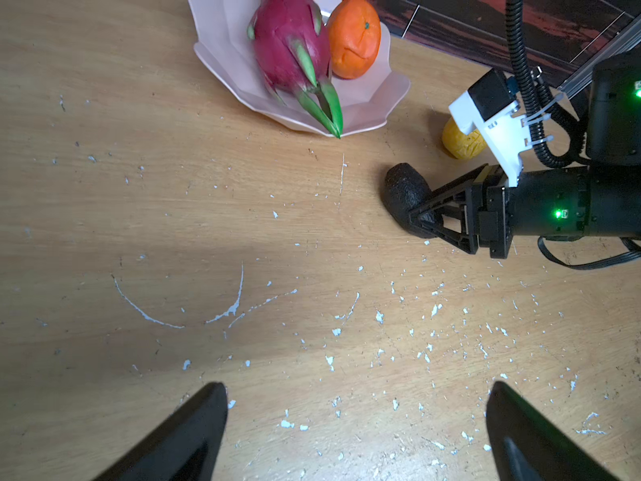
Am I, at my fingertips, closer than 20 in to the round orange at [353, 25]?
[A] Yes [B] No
A
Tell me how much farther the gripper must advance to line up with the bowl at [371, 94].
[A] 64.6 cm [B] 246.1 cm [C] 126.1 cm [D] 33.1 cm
D
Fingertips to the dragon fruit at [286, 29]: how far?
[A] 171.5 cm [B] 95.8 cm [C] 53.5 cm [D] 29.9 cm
D
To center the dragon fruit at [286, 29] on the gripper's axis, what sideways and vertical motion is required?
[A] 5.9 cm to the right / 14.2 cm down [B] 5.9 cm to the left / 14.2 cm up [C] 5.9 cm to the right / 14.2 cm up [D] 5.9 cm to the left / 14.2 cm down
B
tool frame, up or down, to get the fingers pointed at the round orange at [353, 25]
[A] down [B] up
B
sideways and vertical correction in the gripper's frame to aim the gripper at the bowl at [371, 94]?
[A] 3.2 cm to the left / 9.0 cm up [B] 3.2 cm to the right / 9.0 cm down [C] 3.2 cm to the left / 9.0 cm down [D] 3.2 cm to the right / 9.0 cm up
D
